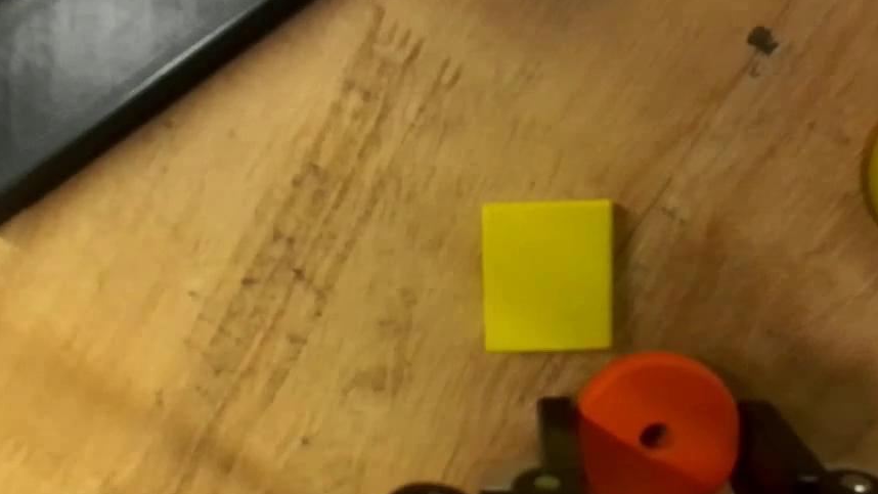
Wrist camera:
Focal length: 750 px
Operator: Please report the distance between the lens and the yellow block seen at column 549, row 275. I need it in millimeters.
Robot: Maybe 159 millimeters.
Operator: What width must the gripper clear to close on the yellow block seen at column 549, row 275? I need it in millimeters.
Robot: 28 millimeters
